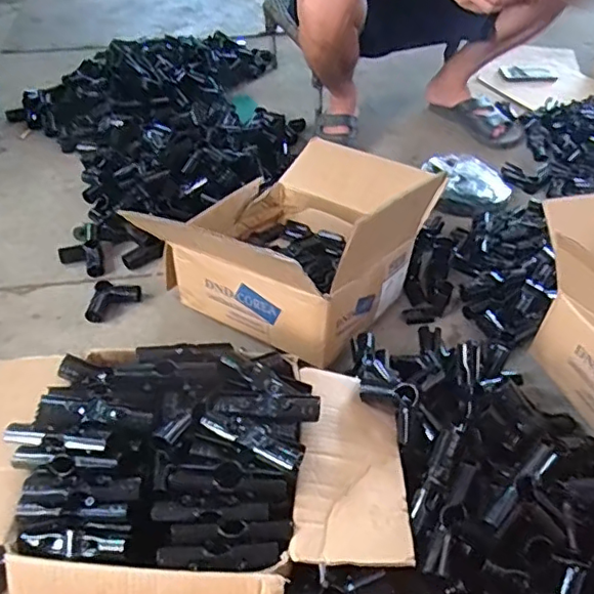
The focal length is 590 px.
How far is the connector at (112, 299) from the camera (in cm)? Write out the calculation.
Opposite edges: (90, 301), (141, 300)
Real size ≈ 9.3 cm
Apparent size = √((141 − 90)² + (301 − 300)²) = 51 px
Depth = focal length × real size ÷ apparent size = 590 × 9.3 ÷ 51 = 107.6 cm
